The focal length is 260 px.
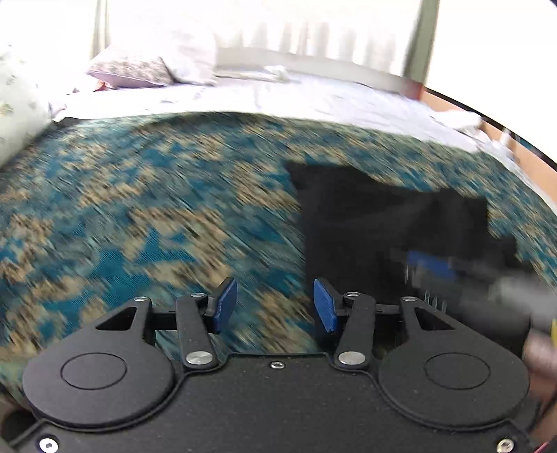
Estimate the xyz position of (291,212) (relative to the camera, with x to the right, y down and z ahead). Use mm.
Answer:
(17, -8, 309)

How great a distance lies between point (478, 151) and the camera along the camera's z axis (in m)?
0.717

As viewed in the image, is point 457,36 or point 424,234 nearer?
point 424,234

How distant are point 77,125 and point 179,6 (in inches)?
50.16

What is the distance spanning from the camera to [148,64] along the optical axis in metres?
0.843

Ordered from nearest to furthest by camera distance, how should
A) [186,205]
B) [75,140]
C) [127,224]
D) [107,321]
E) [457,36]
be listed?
[107,321] → [127,224] → [186,205] → [75,140] → [457,36]

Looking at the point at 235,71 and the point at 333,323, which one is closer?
the point at 333,323

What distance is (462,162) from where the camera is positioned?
60.8 centimetres

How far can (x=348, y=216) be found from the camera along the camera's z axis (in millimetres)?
283

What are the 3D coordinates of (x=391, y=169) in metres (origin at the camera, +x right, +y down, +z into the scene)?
(0.222, -0.096, 0.463)

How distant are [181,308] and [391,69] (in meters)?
2.010

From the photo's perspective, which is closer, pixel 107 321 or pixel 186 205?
pixel 107 321

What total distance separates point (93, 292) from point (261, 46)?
5.531 ft

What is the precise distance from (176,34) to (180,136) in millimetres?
699

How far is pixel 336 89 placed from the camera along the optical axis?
1213mm

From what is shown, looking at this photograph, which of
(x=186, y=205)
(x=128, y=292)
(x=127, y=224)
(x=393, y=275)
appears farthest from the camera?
(x=186, y=205)

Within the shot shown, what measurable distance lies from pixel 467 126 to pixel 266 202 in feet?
3.931

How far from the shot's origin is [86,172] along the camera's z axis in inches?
13.13

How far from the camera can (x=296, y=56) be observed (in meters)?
1.458

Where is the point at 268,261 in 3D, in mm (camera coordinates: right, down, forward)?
(-8, 40, 243)

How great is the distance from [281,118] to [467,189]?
471 mm

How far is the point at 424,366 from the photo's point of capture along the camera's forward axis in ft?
0.166

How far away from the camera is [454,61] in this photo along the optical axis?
1.095 meters
